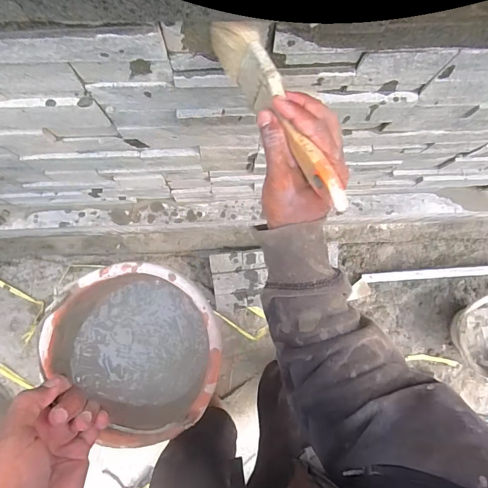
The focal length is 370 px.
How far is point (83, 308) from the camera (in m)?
0.47
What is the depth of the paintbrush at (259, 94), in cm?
31.7
